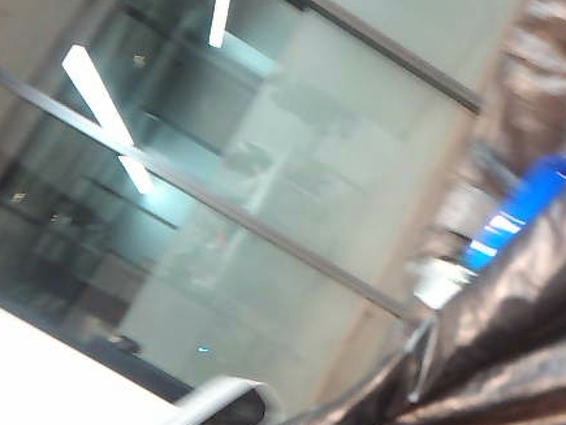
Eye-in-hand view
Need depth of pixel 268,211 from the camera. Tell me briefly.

Looks like 2.69 m.

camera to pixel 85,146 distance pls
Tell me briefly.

2.99 m.

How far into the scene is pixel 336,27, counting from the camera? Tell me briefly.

That's 2.78 m.

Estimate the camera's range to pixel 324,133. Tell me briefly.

Approximately 2.74 m.

